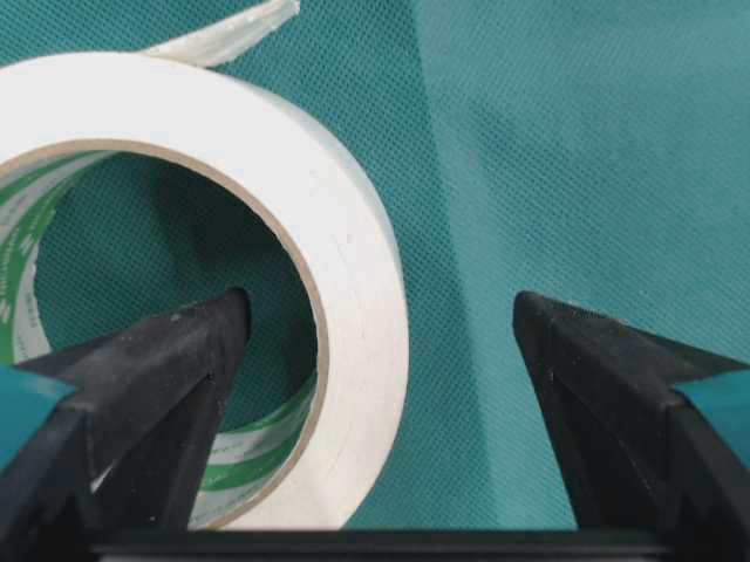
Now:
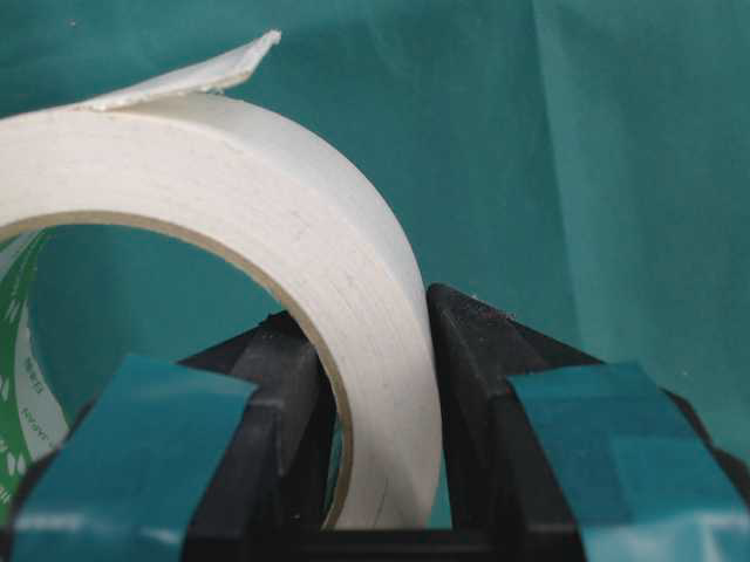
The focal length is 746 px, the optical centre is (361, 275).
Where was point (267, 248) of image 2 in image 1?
moved
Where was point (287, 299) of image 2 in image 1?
moved
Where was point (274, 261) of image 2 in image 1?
moved
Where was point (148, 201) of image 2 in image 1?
moved
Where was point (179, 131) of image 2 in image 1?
moved
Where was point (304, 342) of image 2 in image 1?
on the gripper
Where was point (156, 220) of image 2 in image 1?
moved
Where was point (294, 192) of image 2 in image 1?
moved
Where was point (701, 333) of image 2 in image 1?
out of view
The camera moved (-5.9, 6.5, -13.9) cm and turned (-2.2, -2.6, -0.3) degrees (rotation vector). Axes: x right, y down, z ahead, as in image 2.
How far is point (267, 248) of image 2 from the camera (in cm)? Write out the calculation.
Same point in image 1: it moved, so can't triangulate
Depth ≈ 11.0 cm
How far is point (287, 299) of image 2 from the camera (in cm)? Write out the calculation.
Same point in image 1: it moved, so can't triangulate
Depth ≈ 11.3 cm
